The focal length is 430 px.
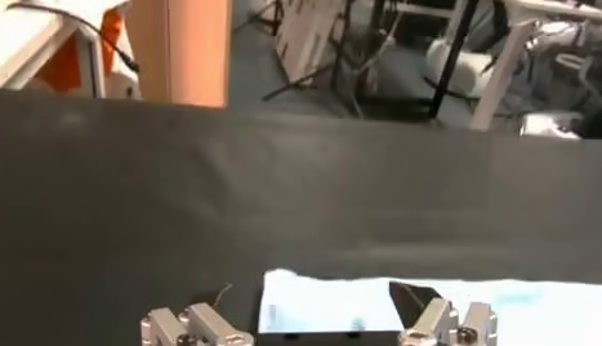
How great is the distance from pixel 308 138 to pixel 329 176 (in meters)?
0.06

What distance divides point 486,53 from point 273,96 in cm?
148.2

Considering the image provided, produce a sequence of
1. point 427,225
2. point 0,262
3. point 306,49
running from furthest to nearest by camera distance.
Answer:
point 306,49, point 427,225, point 0,262

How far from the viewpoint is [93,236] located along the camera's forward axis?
0.26 meters

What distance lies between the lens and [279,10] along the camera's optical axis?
10.456 ft

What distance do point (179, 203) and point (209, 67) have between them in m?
1.18

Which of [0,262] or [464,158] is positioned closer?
[0,262]

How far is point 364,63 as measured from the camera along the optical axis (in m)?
2.19

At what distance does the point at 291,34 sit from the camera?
8.863 feet

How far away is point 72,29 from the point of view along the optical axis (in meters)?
0.70

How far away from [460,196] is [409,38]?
3599mm

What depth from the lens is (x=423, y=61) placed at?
3311 mm

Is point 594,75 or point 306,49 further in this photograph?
point 306,49

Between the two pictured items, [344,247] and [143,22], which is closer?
[344,247]

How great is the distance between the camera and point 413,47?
3.61m

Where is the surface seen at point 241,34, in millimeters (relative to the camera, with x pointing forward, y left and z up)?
(3198, 442, 1028)

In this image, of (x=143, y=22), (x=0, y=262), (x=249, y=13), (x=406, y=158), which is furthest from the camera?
(x=249, y=13)

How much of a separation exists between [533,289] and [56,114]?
1.320ft

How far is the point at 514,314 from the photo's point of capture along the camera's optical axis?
0.26 m

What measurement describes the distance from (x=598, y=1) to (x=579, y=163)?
1711 millimetres

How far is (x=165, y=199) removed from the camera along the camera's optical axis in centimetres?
30.3

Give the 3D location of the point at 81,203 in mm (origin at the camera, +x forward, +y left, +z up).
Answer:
(286, 150, -21)

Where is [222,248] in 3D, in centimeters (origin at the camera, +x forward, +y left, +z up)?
(27.3, 5.1, -4.9)
